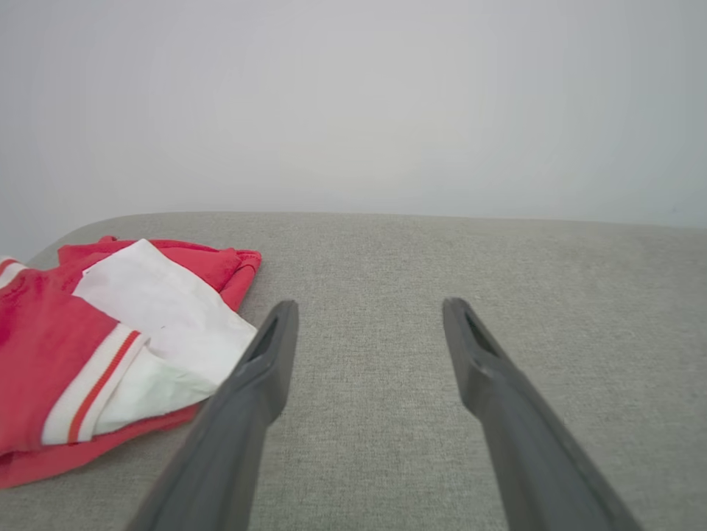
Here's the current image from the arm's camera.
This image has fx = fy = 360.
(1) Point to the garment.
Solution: (12, 346)
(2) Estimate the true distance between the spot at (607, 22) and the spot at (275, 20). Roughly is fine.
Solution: 17 in
